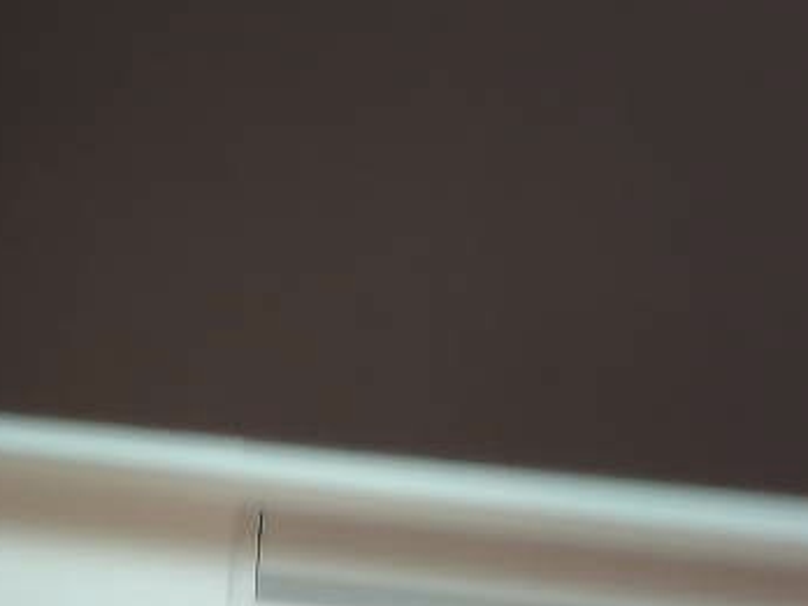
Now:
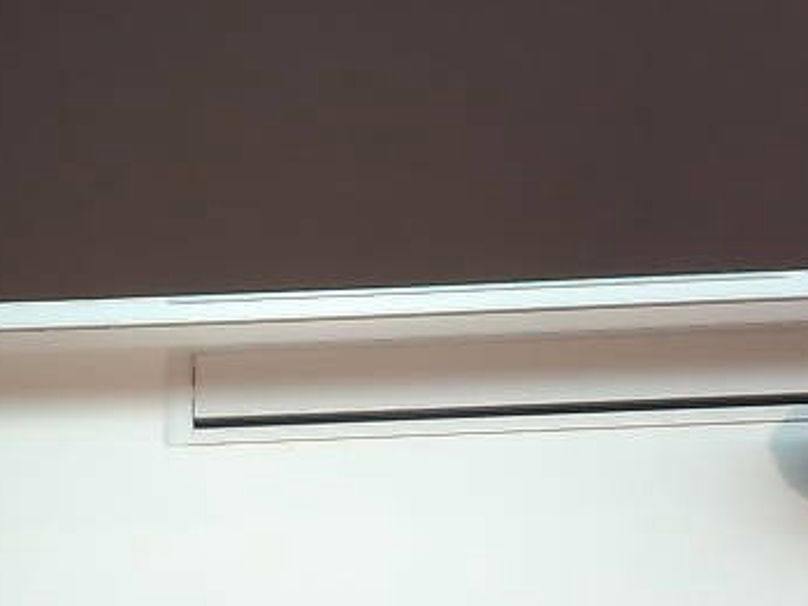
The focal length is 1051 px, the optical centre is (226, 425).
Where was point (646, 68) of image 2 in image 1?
[727, 306]
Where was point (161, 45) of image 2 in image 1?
[274, 229]
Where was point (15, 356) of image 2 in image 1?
[96, 487]
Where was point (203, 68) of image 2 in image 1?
[309, 254]
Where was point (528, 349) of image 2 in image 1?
[583, 551]
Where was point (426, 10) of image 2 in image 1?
[523, 230]
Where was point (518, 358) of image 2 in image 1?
[573, 560]
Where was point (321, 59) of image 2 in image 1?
[420, 259]
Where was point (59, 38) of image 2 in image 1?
[182, 212]
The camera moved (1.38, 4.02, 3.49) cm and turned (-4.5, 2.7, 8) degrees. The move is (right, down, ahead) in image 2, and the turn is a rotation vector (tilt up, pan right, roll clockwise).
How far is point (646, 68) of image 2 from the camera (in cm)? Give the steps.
Match in image 1: (727, 306)
Lens distortion: small
Corrected for the turn = (727, 306) rotated by (4.5, -2.7, -8) degrees = (648, 160)
Shift in y = 160 − 68 = 92 px
Pixels from centre = 160 − 425 = -265 px
Depth = (focal length × move down − pixels from centre × move ahead) ÷ shift = (1051 × 4.02 − (-265) × 3.49) ÷ 92 = (4225.02 − (-924.85)) ÷ 92 = 5149.87 ÷ 92 = 56.0 cm
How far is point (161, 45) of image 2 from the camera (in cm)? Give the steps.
Match in image 1: (274, 229)
Lens distortion: small
Corrected for the turn = (274, 229) rotated by (4.5, -2.7, -8) degrees = (191, 141)
Shift in y = 141 − 45 = 96 px
Pixels from centre = 141 − 425 = -284 px
Depth = (focal length × move down − pixels from centre × move ahead) ÷ shift = (1051 × 4.02 − (-284) × 3.49) ÷ 96 = (4225.02 − (-991.16)) ÷ 96 = 5216.18 ÷ 96 = 54.3 cm
